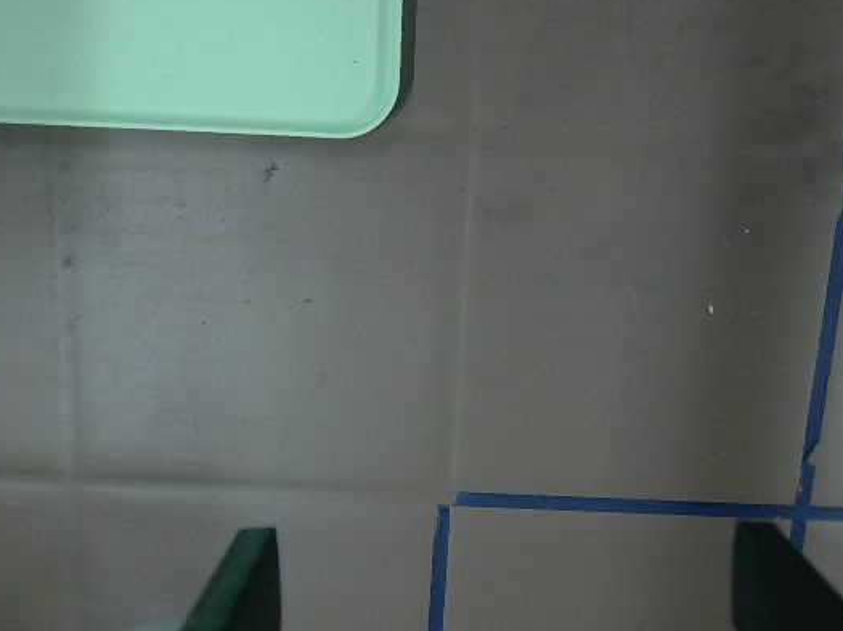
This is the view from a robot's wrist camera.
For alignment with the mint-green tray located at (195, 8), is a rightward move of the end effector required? no
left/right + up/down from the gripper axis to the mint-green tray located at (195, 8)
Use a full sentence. In the end effector's frame, pointing the fingers straight at the mint-green tray located at (195, 8) calls for a shift of 16.0 centimeters to the left and 18.3 centimeters up.
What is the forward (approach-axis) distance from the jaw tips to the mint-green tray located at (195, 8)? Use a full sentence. Projected onto the approach axis, the distance from the fingertips to the mint-green tray located at (195, 8) comes to 28.9 centimeters.
